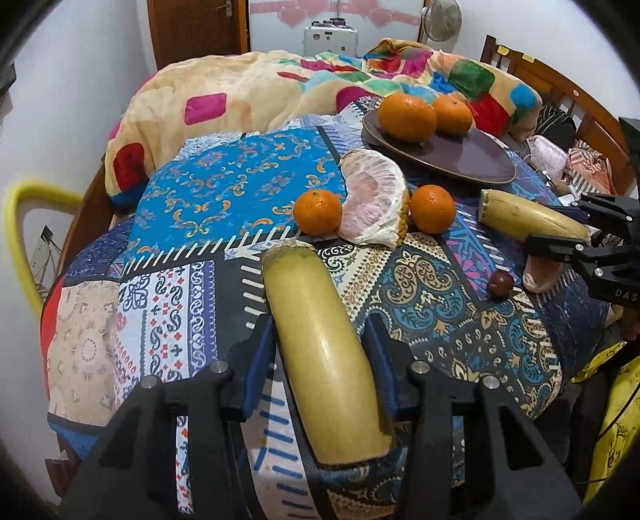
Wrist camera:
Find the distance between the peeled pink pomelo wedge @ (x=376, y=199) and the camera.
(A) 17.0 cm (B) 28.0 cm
A

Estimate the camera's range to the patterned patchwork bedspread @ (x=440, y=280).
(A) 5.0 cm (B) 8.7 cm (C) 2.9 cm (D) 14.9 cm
D

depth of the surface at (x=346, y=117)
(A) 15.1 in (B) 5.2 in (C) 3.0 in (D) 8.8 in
A

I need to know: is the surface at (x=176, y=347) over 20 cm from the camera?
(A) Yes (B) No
B

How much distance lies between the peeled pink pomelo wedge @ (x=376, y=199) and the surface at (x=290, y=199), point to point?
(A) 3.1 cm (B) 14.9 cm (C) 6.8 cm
C

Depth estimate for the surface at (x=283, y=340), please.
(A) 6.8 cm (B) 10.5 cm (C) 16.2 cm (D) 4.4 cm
B

